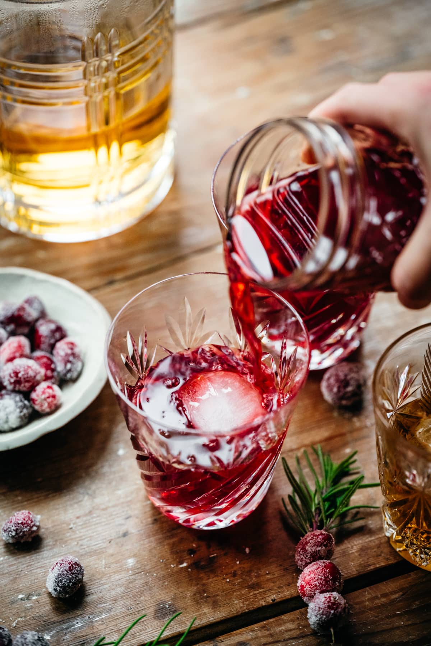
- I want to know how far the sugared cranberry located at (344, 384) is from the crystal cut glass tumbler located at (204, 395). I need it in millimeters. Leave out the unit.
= 66
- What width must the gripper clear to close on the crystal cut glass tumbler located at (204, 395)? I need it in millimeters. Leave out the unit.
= 97
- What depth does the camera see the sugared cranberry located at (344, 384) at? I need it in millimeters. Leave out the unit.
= 446
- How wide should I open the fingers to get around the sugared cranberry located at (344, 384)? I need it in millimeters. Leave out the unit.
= 19
